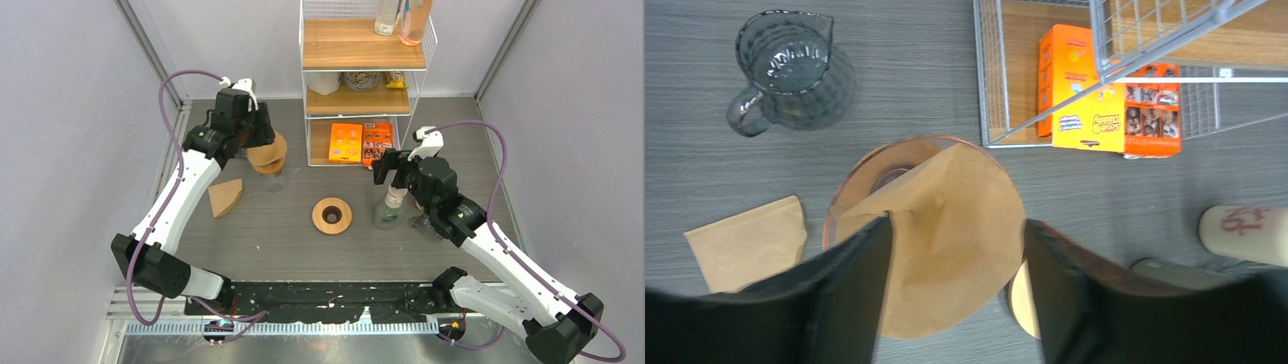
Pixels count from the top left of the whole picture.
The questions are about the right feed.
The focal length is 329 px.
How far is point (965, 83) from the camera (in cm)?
42.5
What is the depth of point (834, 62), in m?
0.326
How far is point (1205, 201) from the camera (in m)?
0.515
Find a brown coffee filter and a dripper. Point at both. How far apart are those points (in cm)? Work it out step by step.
Brown coffee filter: at (948, 197), depth ≈ 18.6 cm
Dripper: at (857, 178), depth ≈ 25.1 cm
Gap in the image plane ≈ 7.4 cm
Depth gap = 25.1 - 18.6 = 6.5 cm
Total distance = sqrt(gap in the image plane^2 + depth gap^2) = sqrt(7.4^2 + 6.5^2) = 9.8 cm
